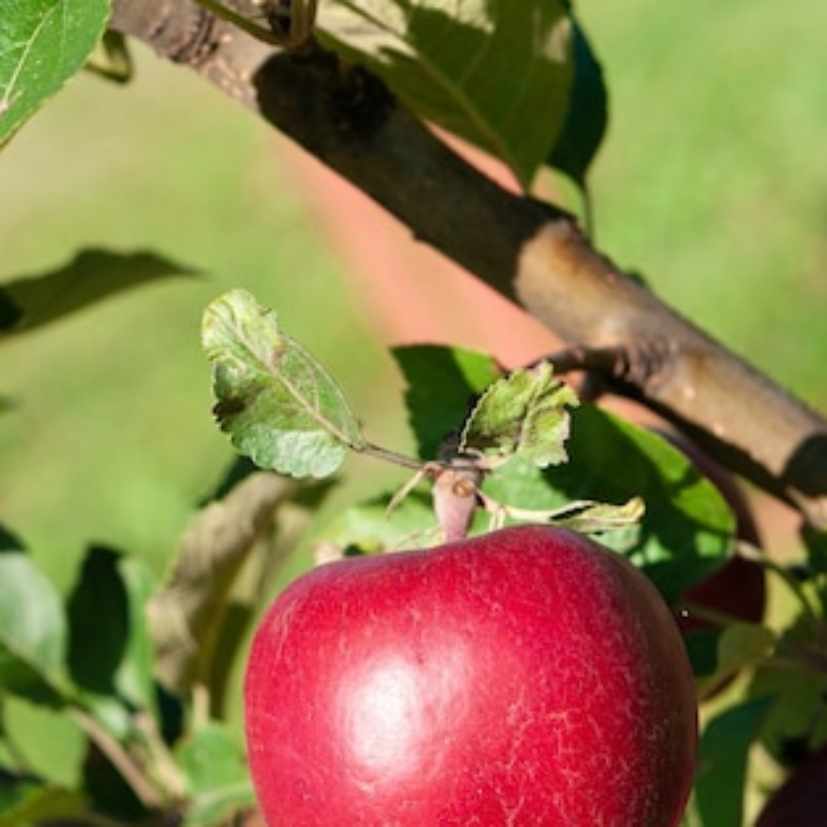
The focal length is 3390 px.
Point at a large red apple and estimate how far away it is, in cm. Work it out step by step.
Pixel: (472, 728)
Edge pixels: (251, 749), (693, 707)
Size in the image = √((693 − 251)² + (749 − 707)²) = 444 px
True size ≈ 7.8 cm
Depth = focal length × true size / size in the image = 3390 × 7.8 / 444 = 59.6 cm
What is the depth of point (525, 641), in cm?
58.7
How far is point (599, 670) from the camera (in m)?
0.59
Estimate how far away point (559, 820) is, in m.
0.59
